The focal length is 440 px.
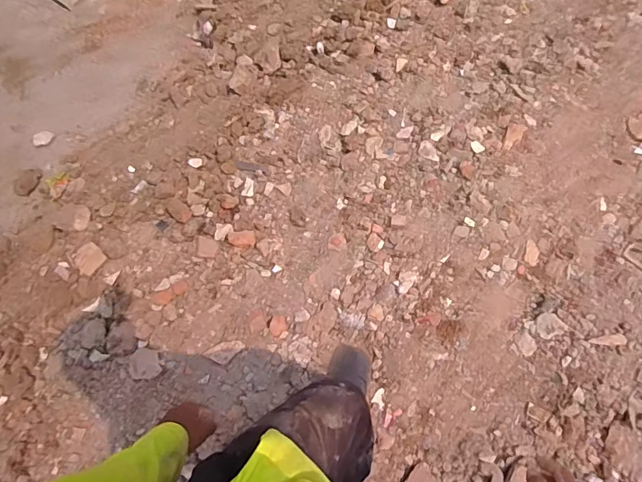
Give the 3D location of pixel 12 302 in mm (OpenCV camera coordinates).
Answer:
(-1054, 209, 1535)

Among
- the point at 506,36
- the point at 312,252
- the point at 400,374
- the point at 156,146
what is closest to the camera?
the point at 400,374

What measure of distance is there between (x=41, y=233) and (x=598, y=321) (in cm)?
191.2

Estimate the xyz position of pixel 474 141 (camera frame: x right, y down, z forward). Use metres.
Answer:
(0.588, -0.378, 1.676)

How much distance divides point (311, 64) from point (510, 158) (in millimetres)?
894

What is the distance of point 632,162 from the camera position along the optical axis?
163.2cm

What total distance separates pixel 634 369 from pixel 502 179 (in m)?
0.746

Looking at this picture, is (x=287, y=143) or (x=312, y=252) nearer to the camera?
(x=312, y=252)

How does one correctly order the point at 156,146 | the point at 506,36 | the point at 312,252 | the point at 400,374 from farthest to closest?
the point at 506,36 > the point at 156,146 > the point at 312,252 > the point at 400,374

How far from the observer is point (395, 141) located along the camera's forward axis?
1.708 metres

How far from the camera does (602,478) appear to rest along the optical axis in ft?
4.067

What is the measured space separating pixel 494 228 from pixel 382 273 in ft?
1.392

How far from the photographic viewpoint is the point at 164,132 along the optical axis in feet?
5.739

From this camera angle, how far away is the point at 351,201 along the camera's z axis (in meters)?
1.625

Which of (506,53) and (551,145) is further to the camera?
(506,53)

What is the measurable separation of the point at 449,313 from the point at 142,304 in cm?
103.3

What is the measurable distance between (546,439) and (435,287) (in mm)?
537

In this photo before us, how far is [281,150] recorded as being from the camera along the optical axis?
1.724m

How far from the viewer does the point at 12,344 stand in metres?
1.485

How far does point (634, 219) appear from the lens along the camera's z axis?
1529mm

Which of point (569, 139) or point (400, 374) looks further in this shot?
point (569, 139)

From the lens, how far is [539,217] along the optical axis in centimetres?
156.1

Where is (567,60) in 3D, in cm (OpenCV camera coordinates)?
(104.5, -76.5, 185.4)
